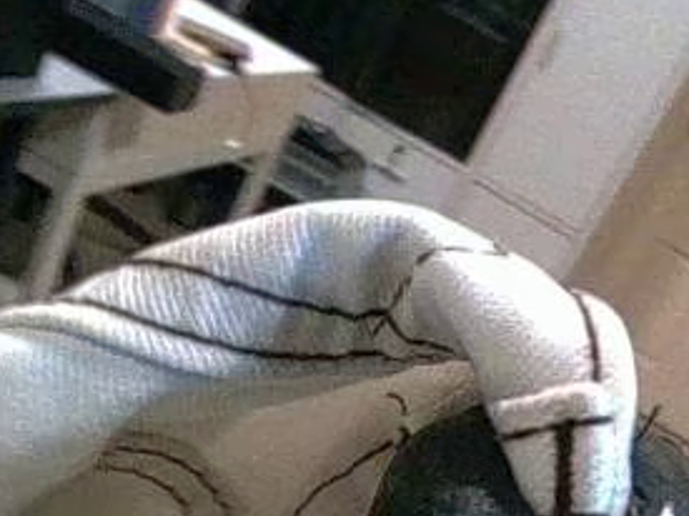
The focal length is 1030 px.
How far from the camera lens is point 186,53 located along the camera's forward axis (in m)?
1.265

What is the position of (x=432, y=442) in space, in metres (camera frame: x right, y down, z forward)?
(0.006, 0.013, 0.073)

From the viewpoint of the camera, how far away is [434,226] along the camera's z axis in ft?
0.286

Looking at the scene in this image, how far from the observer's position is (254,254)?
0.304ft

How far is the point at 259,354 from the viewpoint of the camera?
0.307ft

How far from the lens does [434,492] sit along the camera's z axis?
0.222 feet

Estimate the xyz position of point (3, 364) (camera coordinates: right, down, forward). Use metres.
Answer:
(-0.030, 0.010, 0.093)

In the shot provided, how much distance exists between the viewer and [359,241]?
0.090 m

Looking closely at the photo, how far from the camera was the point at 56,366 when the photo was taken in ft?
0.302

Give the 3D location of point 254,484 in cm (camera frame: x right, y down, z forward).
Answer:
(-1.0, 2.4, 10.9)

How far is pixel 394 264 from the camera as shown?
88 millimetres

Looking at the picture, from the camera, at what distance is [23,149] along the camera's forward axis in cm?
110.9

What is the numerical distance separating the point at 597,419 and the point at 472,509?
0.011 m

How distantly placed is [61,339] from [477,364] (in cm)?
3.8

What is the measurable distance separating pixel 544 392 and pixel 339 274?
2.5 centimetres
